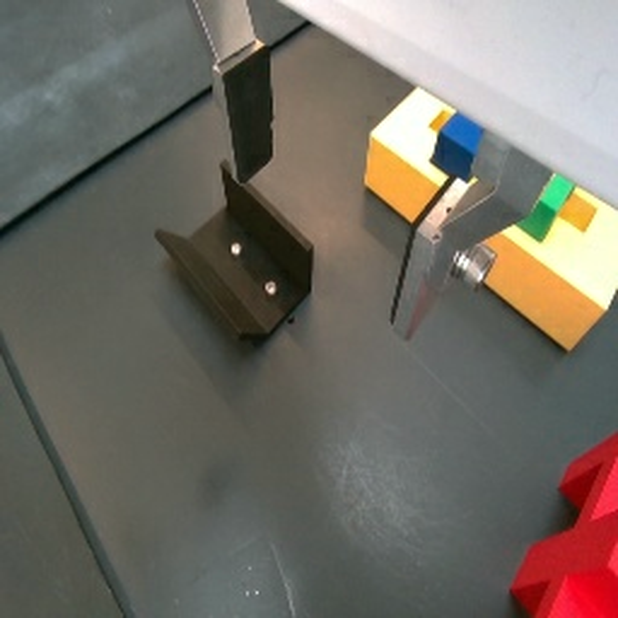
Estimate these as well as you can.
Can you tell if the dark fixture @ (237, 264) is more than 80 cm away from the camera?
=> No
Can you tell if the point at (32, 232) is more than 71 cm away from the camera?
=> No
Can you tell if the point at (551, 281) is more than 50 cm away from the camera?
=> No
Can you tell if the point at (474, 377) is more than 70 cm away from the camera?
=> No
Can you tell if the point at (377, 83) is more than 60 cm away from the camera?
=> No
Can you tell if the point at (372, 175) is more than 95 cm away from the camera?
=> No
